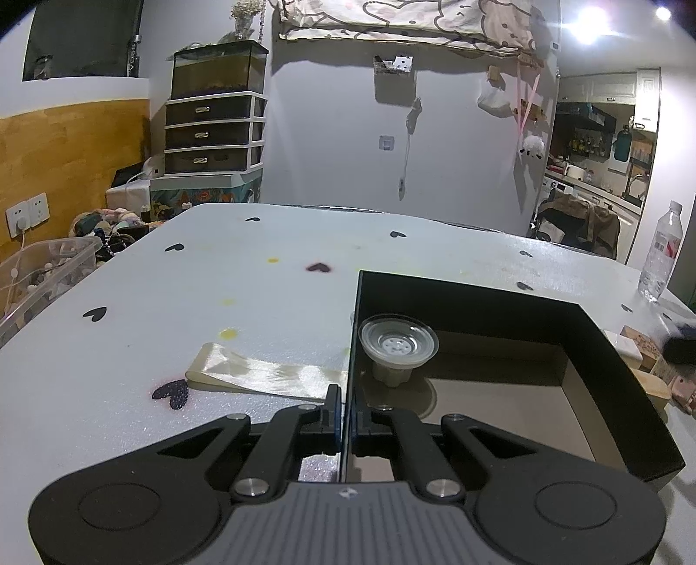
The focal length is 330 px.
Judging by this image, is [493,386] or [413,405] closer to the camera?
[413,405]

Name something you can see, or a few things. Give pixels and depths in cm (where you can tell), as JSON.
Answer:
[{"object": "clear plastic bin", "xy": [38, 270]}, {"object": "clear suction cup", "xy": [397, 348]}, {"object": "black box", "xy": [610, 392], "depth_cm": 17.6}, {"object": "cream ribbon", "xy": [261, 374], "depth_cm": 22.8}, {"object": "water bottle", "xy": [658, 256]}]

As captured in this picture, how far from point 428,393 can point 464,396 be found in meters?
0.029

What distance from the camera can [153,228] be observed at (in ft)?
2.781

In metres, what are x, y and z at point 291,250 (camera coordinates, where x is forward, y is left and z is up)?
(0.429, 0.076, 0.090)

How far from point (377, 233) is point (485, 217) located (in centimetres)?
87.7

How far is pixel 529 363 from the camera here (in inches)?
10.20

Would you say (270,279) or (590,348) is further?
(270,279)

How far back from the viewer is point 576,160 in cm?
248.0

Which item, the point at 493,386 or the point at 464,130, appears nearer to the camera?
the point at 493,386

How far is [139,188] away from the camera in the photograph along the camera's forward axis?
87.8 centimetres

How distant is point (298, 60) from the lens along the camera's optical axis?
909mm

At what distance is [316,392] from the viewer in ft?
0.714

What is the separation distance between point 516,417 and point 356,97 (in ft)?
3.861

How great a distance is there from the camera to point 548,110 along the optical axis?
2.980 feet

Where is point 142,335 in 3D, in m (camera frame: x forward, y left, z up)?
(0.248, 0.182, -0.016)

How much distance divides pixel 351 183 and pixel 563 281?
91.3cm

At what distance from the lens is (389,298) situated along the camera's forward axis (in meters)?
0.243
